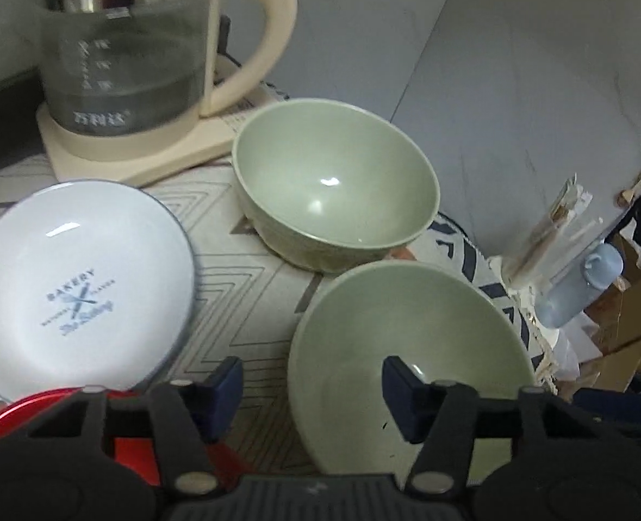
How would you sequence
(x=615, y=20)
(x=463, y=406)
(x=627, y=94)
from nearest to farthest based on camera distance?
(x=463, y=406) < (x=615, y=20) < (x=627, y=94)

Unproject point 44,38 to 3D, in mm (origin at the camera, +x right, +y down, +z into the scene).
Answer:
(-194, -158, 203)

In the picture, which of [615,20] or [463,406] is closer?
[463,406]

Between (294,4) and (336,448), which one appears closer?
(336,448)

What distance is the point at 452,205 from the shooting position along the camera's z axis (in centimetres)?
105.6

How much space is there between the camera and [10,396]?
0.608 feet

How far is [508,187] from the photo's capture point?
907 millimetres

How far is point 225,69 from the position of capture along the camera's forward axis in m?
0.42

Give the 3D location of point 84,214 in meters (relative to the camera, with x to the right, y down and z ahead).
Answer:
(-0.180, -0.036, 0.270)

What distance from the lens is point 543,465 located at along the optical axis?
5.7cm

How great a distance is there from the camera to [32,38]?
0.29 metres

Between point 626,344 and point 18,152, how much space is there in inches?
46.00

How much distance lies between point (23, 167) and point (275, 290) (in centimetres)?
26.9

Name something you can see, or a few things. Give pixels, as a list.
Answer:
- red plate (136, 456)
- glass kettle (130, 41)

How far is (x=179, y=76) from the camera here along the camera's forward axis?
0.893ft

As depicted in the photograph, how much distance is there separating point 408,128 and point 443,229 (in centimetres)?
75.6

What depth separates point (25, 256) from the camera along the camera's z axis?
0.803 ft

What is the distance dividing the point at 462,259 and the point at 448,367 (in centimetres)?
11.9
